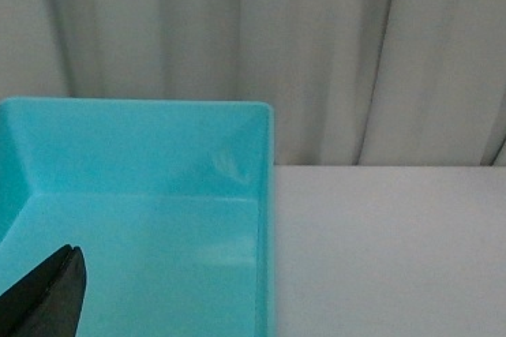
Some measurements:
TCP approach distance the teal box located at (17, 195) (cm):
32
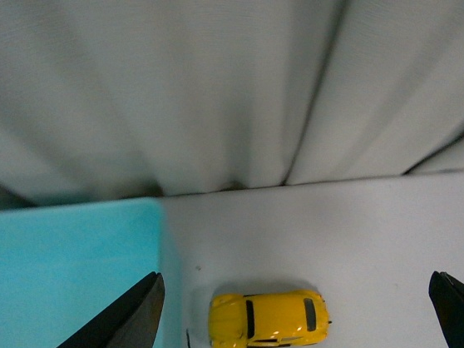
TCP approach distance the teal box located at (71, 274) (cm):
15
